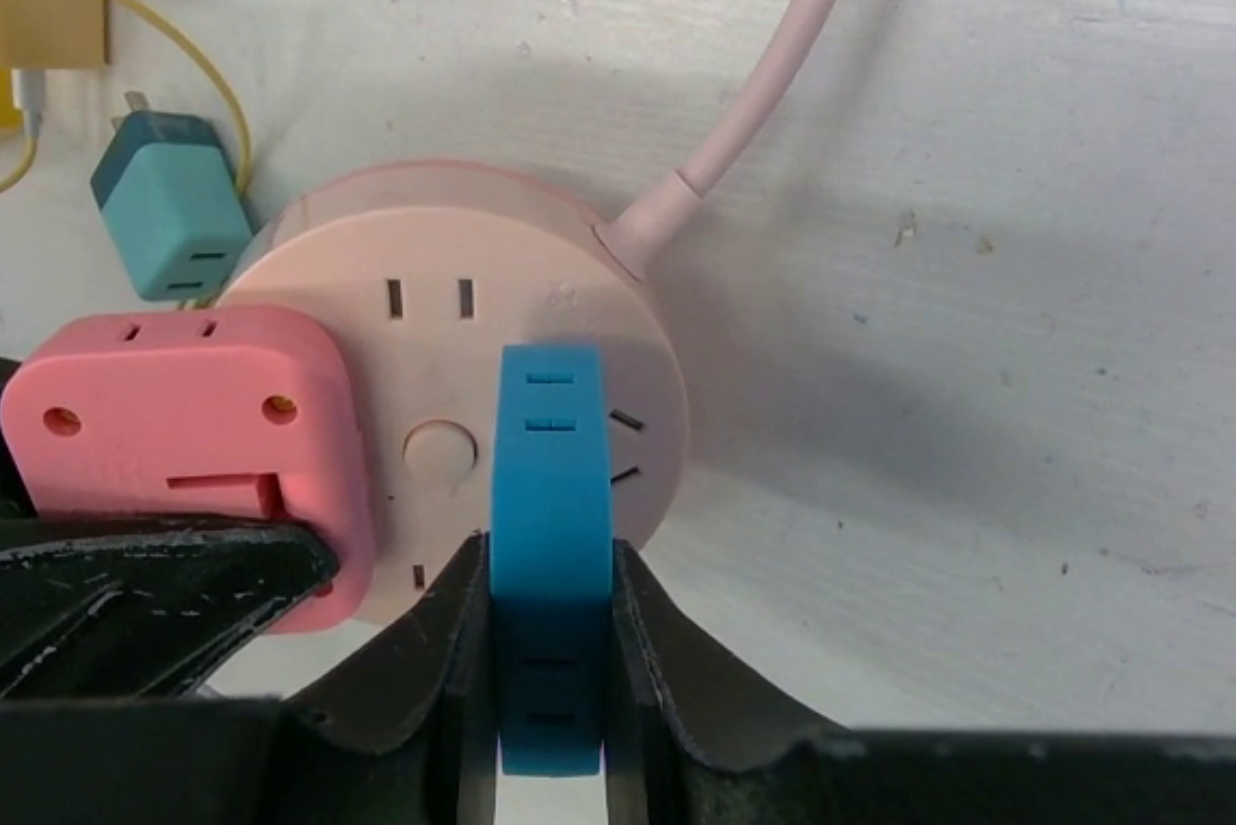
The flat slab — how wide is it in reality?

1.7 centimetres

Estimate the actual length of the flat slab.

6.9 centimetres

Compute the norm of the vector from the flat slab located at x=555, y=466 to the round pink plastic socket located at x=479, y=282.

4.6 centimetres

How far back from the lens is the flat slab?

12.2 centimetres

